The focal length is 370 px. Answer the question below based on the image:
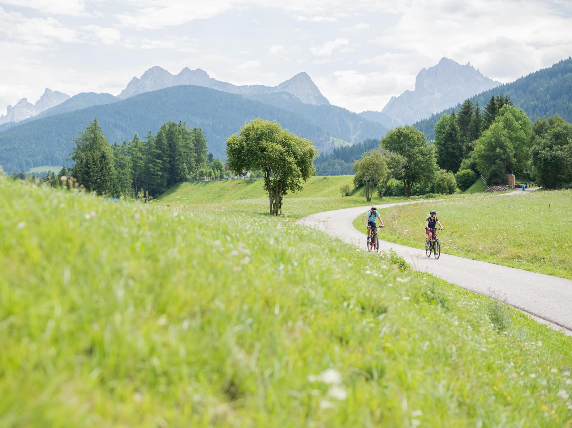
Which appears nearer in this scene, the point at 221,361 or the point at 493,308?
the point at 221,361

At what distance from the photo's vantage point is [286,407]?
8.71ft

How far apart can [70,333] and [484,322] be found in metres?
8.53

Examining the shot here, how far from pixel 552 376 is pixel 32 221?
7855mm

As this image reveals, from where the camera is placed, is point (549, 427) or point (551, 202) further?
point (551, 202)

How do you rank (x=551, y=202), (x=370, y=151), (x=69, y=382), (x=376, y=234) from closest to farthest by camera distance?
(x=69, y=382), (x=376, y=234), (x=551, y=202), (x=370, y=151)

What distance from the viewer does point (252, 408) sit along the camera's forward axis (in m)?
2.56

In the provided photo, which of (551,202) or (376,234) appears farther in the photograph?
(551,202)

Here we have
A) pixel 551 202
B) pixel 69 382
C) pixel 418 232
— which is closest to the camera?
pixel 69 382

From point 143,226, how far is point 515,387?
5.24 meters

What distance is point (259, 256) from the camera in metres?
5.16

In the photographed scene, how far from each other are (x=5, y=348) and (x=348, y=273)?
4.58 m

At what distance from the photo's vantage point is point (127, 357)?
8.20ft

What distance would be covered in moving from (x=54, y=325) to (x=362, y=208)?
55874 millimetres

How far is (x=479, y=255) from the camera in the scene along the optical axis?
21.7 m

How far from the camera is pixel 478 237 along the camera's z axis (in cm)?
2623

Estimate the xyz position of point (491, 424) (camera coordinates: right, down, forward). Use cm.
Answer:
(192, 198, 353)

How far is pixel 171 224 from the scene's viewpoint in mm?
5310

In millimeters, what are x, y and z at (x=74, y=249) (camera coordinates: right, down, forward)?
(-1932, 327, 3403)

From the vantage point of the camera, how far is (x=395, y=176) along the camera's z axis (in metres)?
79.9

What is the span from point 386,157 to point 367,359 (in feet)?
251

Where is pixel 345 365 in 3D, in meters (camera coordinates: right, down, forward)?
(0.53, 1.35, 3.34)

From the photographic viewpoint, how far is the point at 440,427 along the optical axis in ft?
10.2
